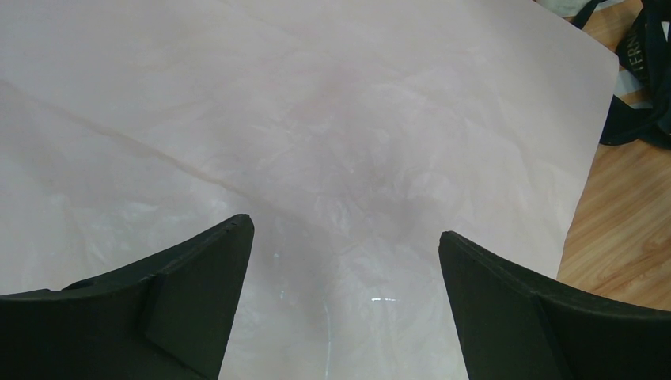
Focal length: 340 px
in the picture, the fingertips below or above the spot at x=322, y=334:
Above.
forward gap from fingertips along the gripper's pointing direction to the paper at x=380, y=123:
15 cm.
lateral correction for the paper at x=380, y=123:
Right.
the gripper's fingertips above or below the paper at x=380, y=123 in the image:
Below.
